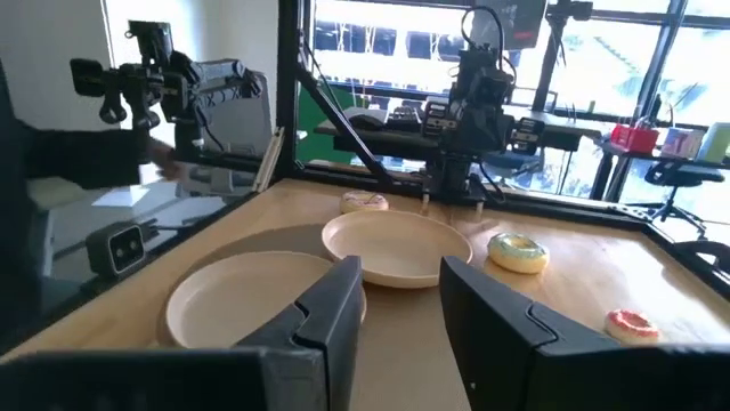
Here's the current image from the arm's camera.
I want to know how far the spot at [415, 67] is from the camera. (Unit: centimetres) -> Approx. 318.0 centimetres.
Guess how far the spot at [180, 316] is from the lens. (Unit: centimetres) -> Approx. 33.4 centimetres.
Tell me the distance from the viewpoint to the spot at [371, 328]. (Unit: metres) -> Approx. 0.358 metres.
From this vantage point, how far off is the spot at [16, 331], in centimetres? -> Approx. 31.3 centimetres.
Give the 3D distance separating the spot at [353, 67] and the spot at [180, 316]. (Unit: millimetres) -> Approx. 3276 millimetres.
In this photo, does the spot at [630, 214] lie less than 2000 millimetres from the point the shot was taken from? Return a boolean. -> True
